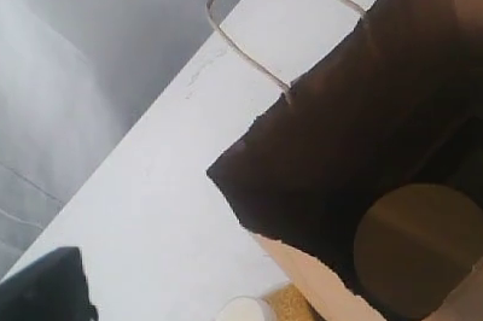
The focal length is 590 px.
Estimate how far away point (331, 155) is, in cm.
42.1
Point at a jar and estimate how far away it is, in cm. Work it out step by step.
Location: (425, 251)
Edges: (370, 295), (461, 194)
Apparent size = √((461 − 370)² + (295 − 194)²) = 136 px
Actual size ≈ 9.2 cm
Depth = focal length × actual size / apparent size = 590 × 9.2 / 136 = 39.9 cm
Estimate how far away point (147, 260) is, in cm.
65.4
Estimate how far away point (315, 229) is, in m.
0.45
